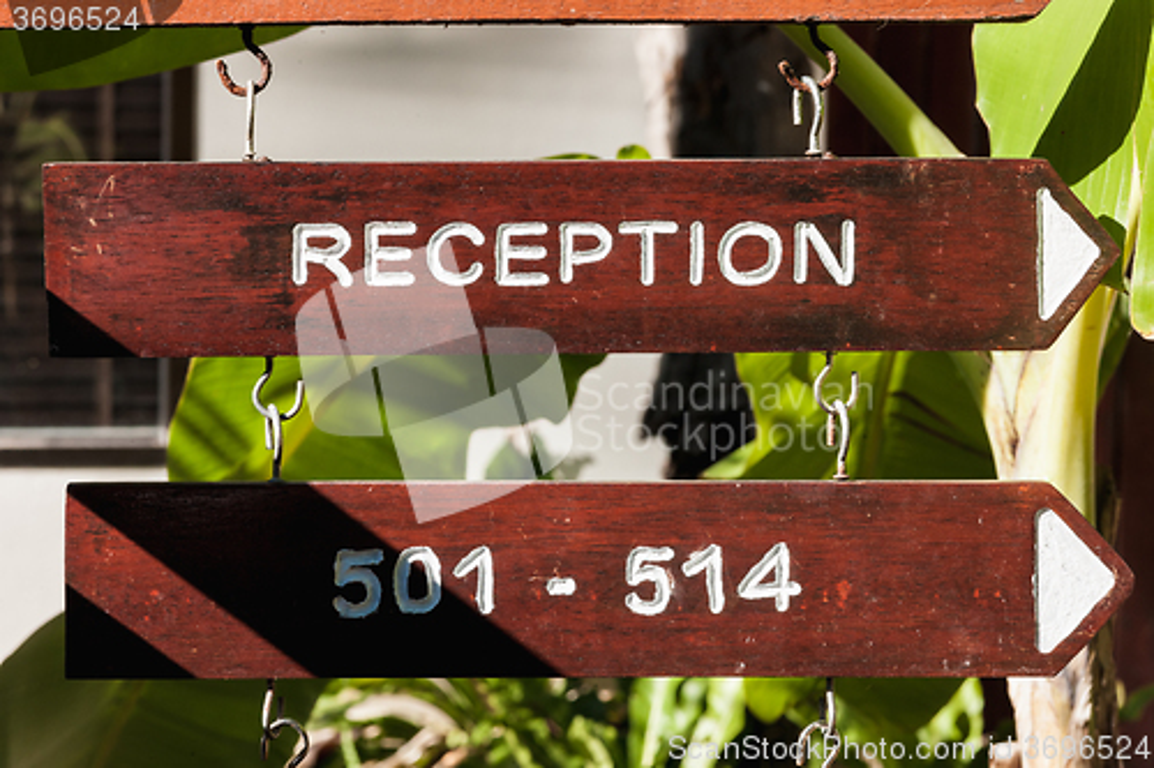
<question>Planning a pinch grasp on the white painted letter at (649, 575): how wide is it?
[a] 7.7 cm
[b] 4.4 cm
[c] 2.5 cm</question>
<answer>c</answer>
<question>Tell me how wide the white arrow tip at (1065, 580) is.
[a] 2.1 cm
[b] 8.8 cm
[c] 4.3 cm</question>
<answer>c</answer>
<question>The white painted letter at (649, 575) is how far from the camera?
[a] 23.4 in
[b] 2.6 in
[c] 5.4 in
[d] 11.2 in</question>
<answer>a</answer>
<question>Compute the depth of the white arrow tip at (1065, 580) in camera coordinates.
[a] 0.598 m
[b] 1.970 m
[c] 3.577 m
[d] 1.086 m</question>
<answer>a</answer>
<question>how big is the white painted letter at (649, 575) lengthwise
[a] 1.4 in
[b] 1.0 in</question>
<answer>a</answer>
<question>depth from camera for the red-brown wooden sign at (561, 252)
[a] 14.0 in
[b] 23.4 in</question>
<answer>b</answer>
